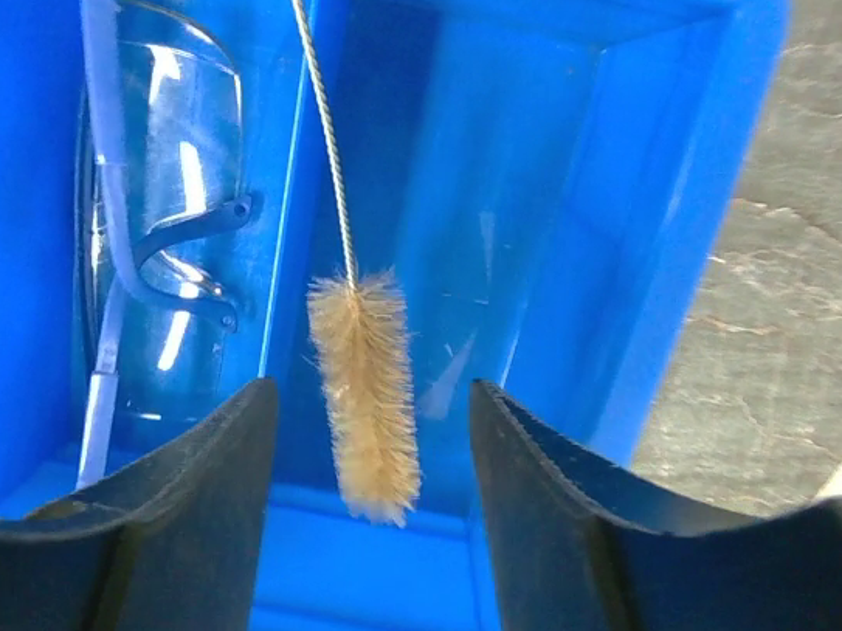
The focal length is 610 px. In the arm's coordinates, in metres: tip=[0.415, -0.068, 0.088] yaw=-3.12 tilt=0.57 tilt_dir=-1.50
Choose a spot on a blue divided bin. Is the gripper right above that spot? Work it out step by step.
Blue divided bin: pixel (546, 103)
Where the gripper would land: (380, 311)
Gap right in the picture ≈ 0.054 m
Gap up in the picture ≈ 0.070 m
Picture right, in the arm's axes = (cos(yaw), sin(yaw)) = (cos(-3.12), sin(-3.12)) = (-1.000, -0.022)
Picture up, in the arm's axes = (-sin(yaw), cos(yaw)) = (0.022, -1.000)
Move = gap right · picture right + gap up · picture up = 0.054 · (-1.000, -0.022) + 0.070 · (0.022, -1.000) = (-0.052, -0.071) m
New position = tip + move = (0.415, -0.068) + (-0.052, -0.071) = (0.363, -0.139) m
Length of the move = √((-0.052)² + (-0.071)²) = 0.088 m
Lined up (within 0.02 m)? 0.088 ≥ 0.02, so no
